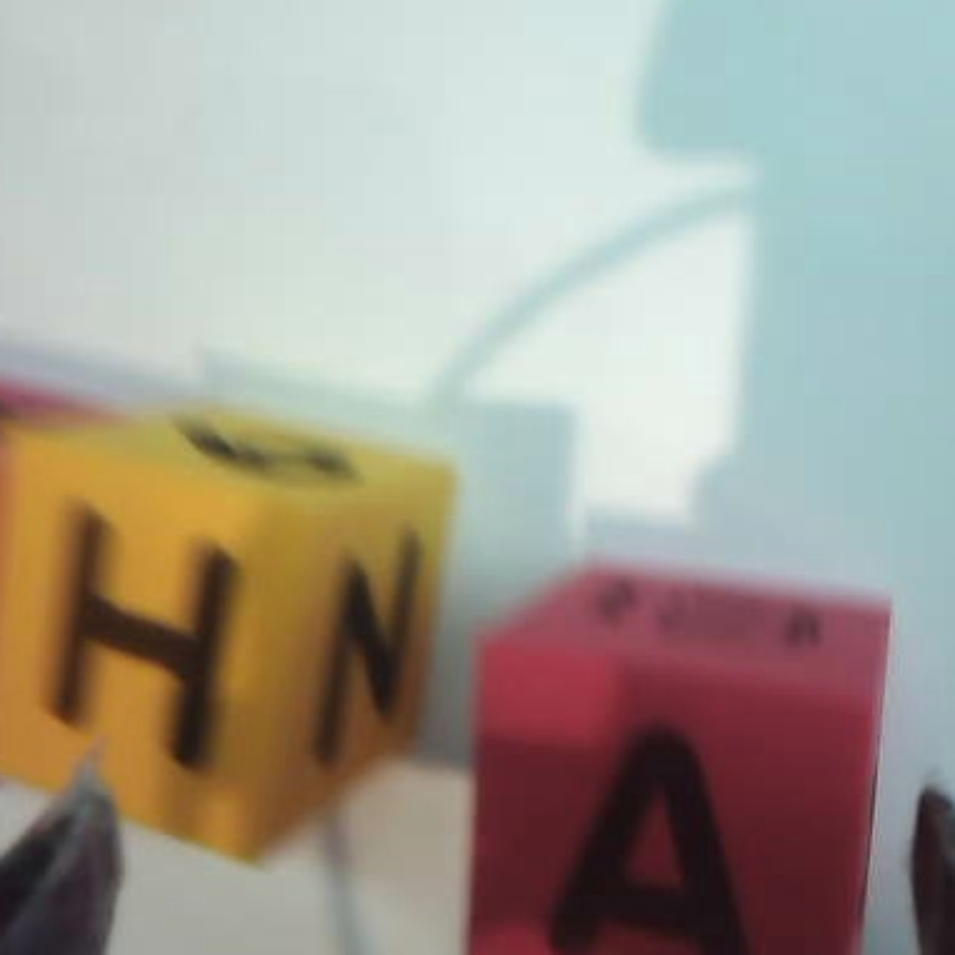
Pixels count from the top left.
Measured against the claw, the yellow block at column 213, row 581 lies left.
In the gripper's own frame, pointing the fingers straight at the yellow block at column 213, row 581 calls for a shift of 1.8 in left and 0.8 in down.
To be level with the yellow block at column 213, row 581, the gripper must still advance 2.0 in.
